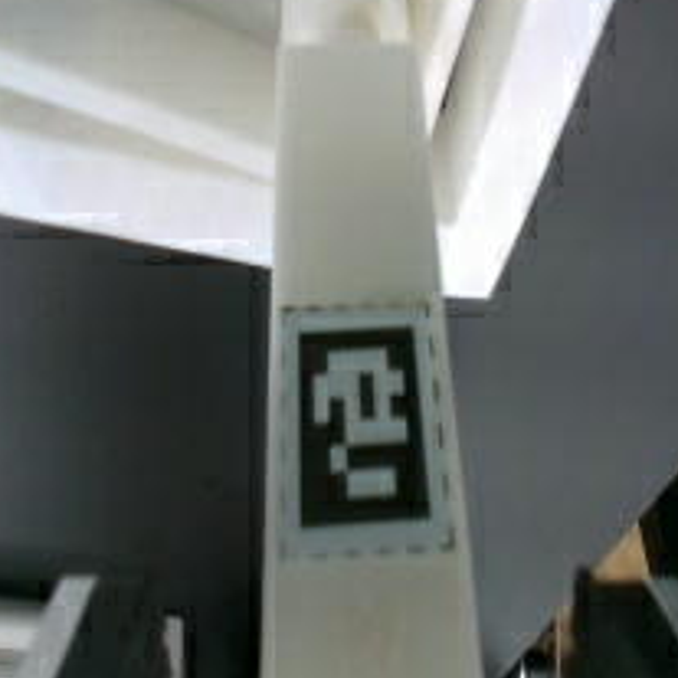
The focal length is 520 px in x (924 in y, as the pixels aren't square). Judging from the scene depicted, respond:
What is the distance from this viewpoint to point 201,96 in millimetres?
140

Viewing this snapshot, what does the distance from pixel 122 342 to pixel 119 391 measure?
0.025 meters

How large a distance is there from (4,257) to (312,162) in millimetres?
161

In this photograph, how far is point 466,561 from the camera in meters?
0.078

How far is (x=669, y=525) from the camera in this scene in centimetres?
79.8

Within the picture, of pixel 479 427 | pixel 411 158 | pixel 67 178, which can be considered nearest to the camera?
pixel 411 158

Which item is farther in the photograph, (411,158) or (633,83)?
(633,83)

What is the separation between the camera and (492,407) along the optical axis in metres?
0.262

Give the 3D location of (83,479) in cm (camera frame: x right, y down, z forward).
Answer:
(-14.4, 4.5, 29.0)

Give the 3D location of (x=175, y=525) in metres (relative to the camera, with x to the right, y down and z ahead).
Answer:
(-0.101, 0.065, 0.319)

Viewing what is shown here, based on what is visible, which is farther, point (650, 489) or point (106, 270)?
point (650, 489)

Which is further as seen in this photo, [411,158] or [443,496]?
[411,158]

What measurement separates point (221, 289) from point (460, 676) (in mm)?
161

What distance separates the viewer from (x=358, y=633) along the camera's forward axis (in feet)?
0.245

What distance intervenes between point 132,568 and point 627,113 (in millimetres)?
321

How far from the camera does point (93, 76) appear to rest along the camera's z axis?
131 millimetres

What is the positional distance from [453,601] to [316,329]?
0.112 feet

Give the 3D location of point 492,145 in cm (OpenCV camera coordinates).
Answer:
(4.3, -3.0, 14.4)

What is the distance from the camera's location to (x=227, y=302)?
21.9cm

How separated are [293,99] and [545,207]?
0.409 feet

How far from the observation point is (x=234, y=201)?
5.91 inches

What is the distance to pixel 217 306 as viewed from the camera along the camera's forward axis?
220 mm

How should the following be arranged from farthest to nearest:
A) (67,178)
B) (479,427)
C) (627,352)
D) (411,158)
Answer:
(479,427) > (627,352) > (67,178) > (411,158)
